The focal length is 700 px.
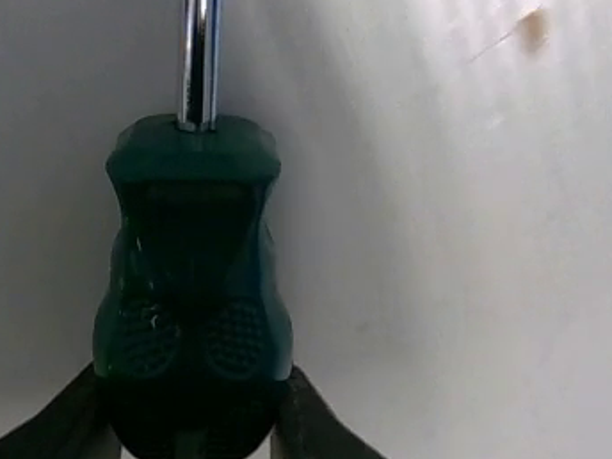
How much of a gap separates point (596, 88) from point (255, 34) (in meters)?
0.057

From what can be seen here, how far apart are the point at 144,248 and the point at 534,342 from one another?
0.293 ft

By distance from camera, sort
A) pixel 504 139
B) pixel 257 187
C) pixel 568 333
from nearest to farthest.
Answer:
pixel 257 187
pixel 504 139
pixel 568 333

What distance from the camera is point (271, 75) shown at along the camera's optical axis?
11.5cm

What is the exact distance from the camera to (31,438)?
3.65 inches

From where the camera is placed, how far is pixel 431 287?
141 millimetres

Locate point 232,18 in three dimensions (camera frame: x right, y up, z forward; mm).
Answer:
(-12, 32, 109)

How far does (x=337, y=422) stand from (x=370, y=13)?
0.062m

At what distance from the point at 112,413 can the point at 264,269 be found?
3.8 centimetres

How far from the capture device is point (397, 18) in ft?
0.371

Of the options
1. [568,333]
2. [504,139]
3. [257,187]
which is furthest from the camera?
[568,333]

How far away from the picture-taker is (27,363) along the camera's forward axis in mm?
140

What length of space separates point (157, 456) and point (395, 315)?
56 mm

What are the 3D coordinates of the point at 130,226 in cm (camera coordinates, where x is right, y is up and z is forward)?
(-2.7, 0.0, 10.5)

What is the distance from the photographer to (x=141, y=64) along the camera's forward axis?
111mm

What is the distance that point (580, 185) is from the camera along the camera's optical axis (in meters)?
0.133

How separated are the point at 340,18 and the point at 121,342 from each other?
6.1 centimetres

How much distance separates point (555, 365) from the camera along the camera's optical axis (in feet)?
0.515

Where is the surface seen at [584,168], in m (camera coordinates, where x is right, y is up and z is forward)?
(0.049, 0.010, 0.131)

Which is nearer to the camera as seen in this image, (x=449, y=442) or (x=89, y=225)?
(x=89, y=225)

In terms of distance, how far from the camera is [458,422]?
0.164 m

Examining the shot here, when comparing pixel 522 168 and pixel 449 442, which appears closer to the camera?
pixel 522 168

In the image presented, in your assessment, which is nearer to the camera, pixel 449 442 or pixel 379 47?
pixel 379 47
